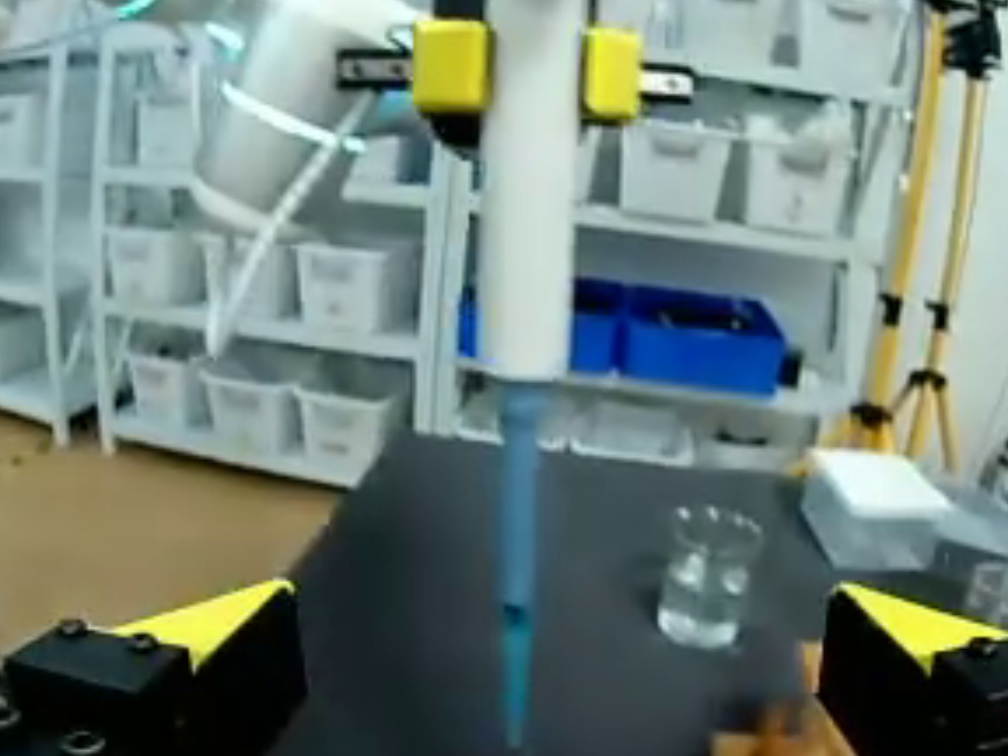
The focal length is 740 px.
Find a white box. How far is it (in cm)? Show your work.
Location: (673, 162)
Edges: (620, 163), (724, 178)
Size in the image = sqrt((724 - 620)^2 + (178 - 163)^2) = 105 px
Physical size ≈ 25.6 cm
Depth = focal length * physical size / size in the image = 740 * 25.6 / 105 = 180.4 cm
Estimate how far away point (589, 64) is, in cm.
18.3
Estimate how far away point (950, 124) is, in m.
2.177
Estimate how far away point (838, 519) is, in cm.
60.4
